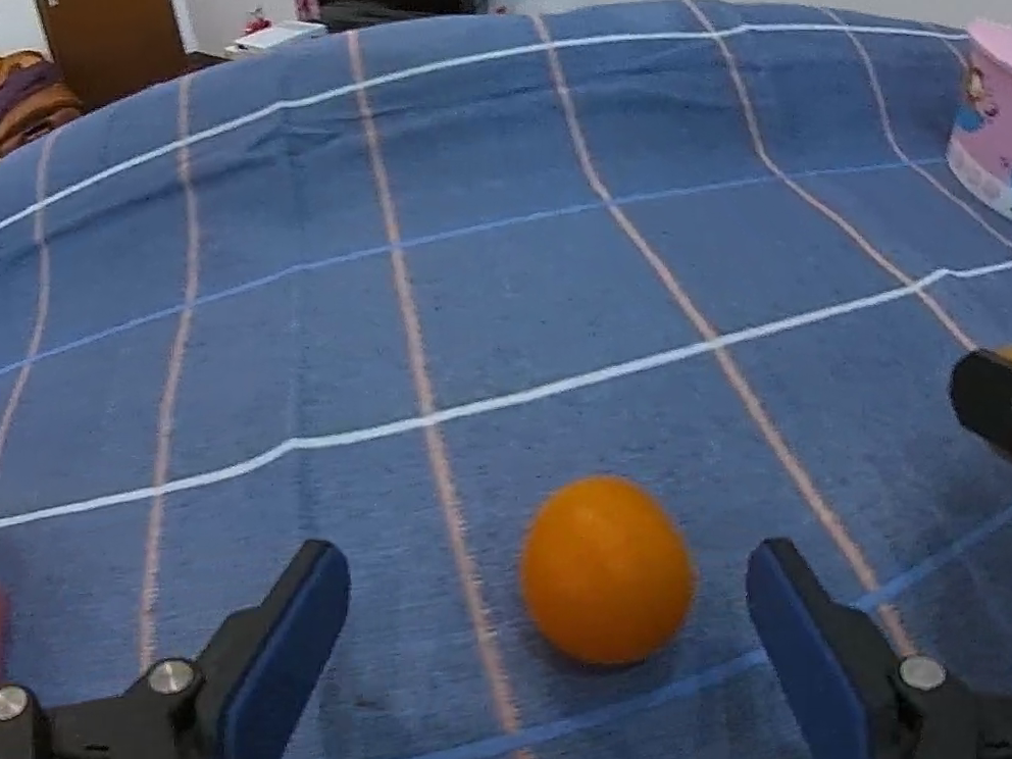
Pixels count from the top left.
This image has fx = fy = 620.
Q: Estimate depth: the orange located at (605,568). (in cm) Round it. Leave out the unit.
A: 11
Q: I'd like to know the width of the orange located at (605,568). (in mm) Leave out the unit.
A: 34
